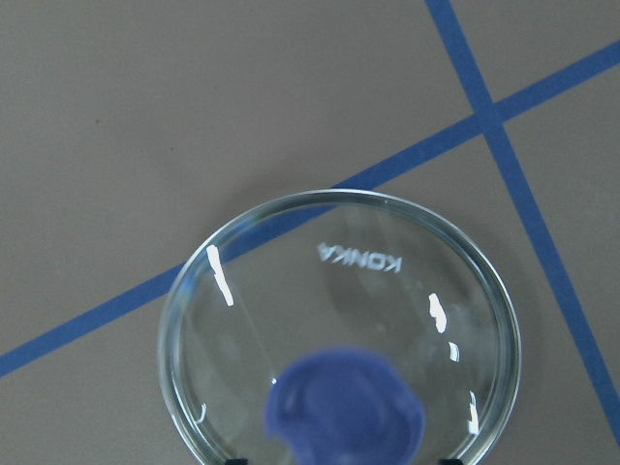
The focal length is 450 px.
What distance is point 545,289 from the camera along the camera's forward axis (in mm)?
229

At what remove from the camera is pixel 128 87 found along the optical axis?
209 millimetres

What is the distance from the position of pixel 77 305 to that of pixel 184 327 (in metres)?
0.055

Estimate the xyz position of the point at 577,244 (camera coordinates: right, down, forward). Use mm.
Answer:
(135, 5, 226)

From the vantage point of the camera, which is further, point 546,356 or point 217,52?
point 546,356

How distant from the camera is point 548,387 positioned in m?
0.237

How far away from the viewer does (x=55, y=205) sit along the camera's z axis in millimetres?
217

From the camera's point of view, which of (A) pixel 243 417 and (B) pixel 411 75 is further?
(A) pixel 243 417

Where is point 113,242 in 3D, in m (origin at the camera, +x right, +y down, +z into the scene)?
(-0.096, 0.004, 0.221)

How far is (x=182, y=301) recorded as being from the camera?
0.226m

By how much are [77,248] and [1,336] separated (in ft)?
0.205

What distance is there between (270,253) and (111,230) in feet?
0.257

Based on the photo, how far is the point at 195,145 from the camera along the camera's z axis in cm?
21.4

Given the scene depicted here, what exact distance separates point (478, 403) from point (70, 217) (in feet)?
0.741

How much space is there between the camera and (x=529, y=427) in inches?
9.47

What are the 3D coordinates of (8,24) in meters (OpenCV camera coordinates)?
(-0.137, -0.096, 0.203)

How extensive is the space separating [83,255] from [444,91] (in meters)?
0.192

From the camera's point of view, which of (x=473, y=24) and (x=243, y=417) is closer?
(x=473, y=24)

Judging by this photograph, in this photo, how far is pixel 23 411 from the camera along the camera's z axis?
9.26 inches

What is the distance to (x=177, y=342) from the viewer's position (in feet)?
0.753
